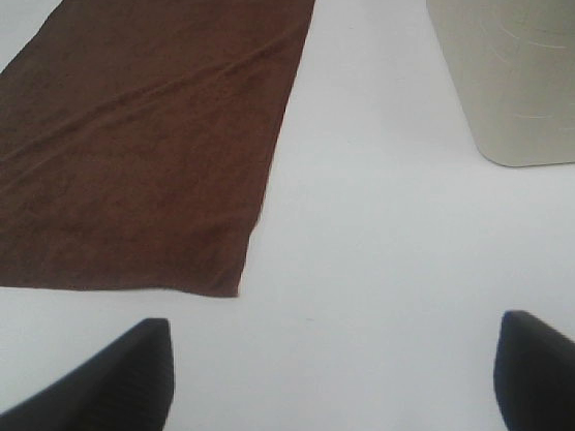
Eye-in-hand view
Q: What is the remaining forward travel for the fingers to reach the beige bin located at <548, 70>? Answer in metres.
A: ~0.276 metres
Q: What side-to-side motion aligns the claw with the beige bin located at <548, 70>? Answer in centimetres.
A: 15.9 centimetres right
